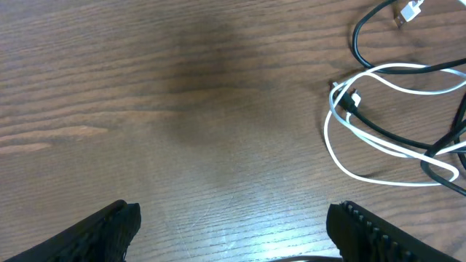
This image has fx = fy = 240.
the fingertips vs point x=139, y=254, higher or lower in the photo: Higher.
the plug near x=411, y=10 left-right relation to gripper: Right.
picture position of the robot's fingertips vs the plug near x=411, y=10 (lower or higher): Lower.
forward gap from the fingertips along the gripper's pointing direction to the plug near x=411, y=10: 19.9 cm.
